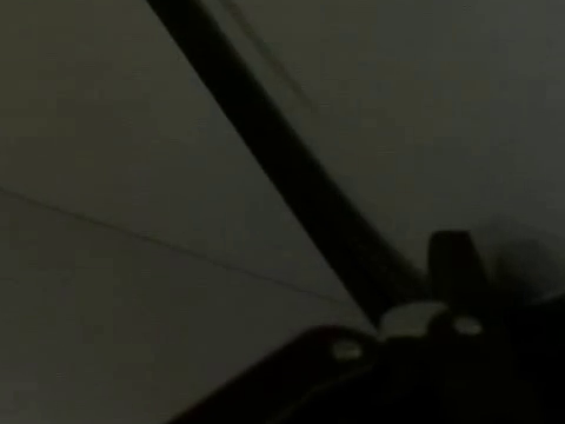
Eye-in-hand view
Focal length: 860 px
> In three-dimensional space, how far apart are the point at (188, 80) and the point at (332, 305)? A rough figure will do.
166 mm
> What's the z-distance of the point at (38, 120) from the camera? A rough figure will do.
462 mm
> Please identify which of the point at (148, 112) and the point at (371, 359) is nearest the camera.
the point at (371, 359)
